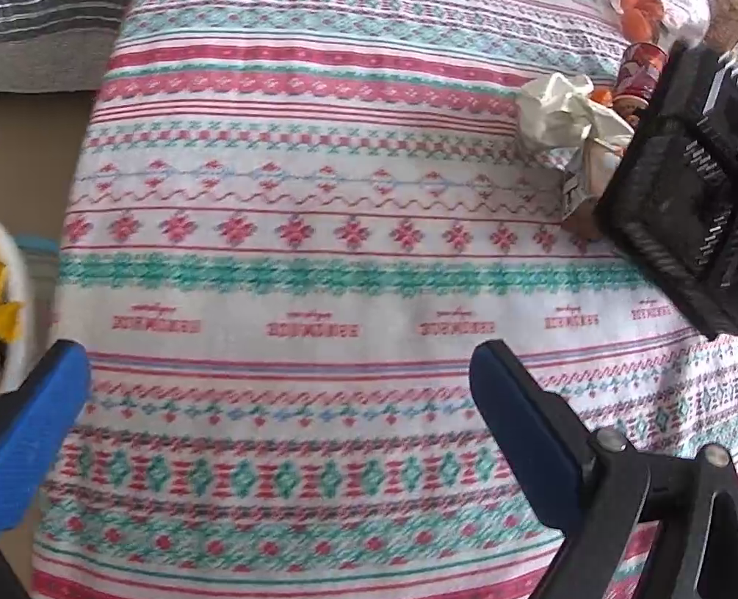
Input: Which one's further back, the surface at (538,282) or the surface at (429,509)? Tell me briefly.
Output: The surface at (538,282) is deeper.
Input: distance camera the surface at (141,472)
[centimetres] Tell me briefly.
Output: Its depth is about 16 cm.
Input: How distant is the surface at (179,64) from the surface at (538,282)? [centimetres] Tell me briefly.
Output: Estimated: 25 cm.
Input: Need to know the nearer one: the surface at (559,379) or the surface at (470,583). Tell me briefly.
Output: The surface at (470,583) is closer to the camera.
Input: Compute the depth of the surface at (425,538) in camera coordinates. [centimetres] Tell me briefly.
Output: Around 18 cm.
